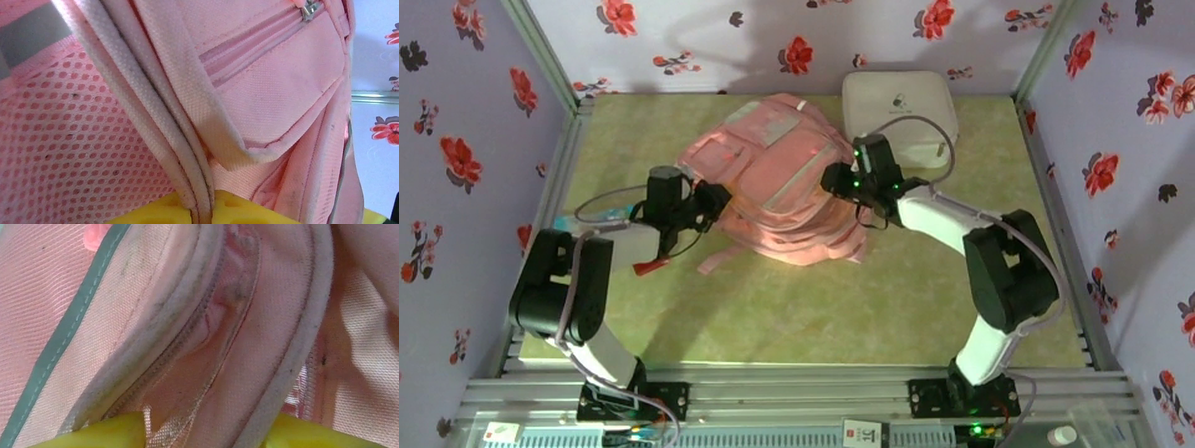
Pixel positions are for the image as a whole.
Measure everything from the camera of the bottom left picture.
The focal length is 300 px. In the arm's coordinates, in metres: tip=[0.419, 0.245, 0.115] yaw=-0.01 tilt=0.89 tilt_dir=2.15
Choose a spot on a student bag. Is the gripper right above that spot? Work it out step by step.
Student bag: at (195, 351)
Spot straight below the gripper: (194, 422)
Gap right in the image: about 0.004 m
Gap up in the image: about 0.021 m
Image right, in the arm's axes = (cos(yaw), sin(yaw)) = (cos(-0.01), sin(-0.01)) = (1.000, -0.010)
Image up, in the arm's axes = (-sin(yaw), cos(yaw)) = (0.010, 1.000)
Move = gap right * image right + gap up * image up = 0.004 * (1.000, -0.010) + 0.021 * (0.010, 1.000) = (0.004, 0.021) m
New position = tip + move = (0.419, 0.245) + (0.004, 0.021) = (0.423, 0.266) m
Distance to move = sqrt(0.004^2 + 0.021^2) = 0.021 m
Lined up (within 0.02 m)? 0.021 >= 0.02, so no
